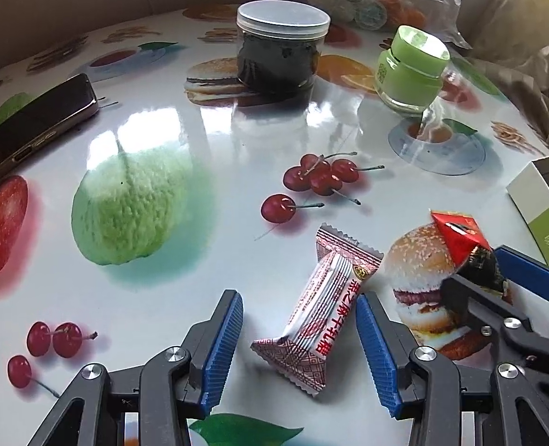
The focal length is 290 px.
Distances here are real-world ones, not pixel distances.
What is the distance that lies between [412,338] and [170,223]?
0.122 meters

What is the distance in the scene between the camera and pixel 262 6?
177 mm

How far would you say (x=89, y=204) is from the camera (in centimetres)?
14.5

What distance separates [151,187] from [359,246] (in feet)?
0.384

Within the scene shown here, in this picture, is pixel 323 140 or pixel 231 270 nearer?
pixel 231 270

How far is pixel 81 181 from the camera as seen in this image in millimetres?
152

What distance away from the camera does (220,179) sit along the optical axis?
16.2 cm

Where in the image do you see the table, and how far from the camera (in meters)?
[148, 129], 0.178 meters

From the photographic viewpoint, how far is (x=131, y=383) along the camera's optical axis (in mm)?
70

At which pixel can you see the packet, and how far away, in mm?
(465, 240), 143 mm

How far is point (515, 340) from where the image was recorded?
76 millimetres

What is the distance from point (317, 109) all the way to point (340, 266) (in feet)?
0.430

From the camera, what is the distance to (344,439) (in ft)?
0.322

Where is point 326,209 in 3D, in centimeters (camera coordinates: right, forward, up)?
(2.8, 15.8, 0.7)

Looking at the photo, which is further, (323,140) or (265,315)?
(323,140)

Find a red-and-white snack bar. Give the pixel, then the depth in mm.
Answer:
[323, 314], 112 mm

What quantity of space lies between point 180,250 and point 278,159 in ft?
0.261

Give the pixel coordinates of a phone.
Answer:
[20,139]

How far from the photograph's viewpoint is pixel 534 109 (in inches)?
16.15

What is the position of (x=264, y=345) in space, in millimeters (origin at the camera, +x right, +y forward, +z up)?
(-5, 110, -49)

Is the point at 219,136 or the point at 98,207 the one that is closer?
the point at 98,207
